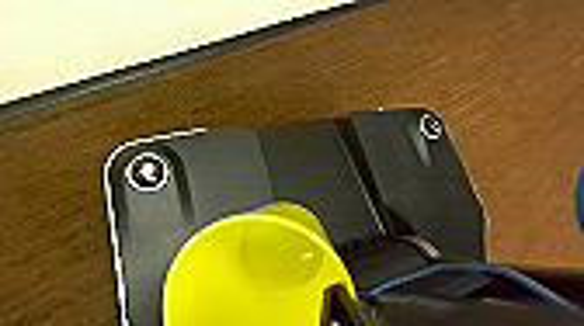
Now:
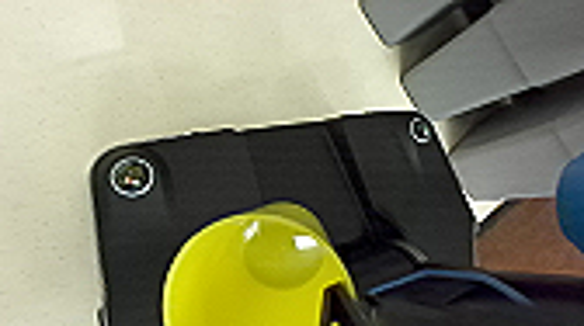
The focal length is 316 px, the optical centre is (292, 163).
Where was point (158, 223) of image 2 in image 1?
[173, 219]
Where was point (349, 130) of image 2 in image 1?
[359, 127]
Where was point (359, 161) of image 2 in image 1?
[370, 158]
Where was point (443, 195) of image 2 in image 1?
[453, 192]
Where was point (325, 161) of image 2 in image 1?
[335, 158]
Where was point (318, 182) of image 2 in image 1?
[328, 178]
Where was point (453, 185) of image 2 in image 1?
[464, 183]
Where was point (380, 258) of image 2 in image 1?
[392, 253]
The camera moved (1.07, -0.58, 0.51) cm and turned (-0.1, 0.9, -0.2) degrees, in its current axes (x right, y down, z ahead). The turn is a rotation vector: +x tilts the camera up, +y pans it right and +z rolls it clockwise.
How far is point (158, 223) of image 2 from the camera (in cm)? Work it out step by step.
Match in image 1: (173, 219)
Lens distortion: small
Without the rotation = (173, 219) rotated by (0.1, -0.9, 0.2) degrees = (167, 218)
Disparity in x = 167 − 158 = 9 px, too small to triangulate
Depth ≈ 43.5 cm
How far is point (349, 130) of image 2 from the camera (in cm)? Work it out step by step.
Match in image 1: (359, 127)
Lens distortion: small
Without the rotation = (359, 127) rotated by (0.1, -0.9, 0.2) degrees = (354, 127)
Disparity in x = 354 − 349 = 5 px, too small to triangulate
Depth ≈ 59.4 cm
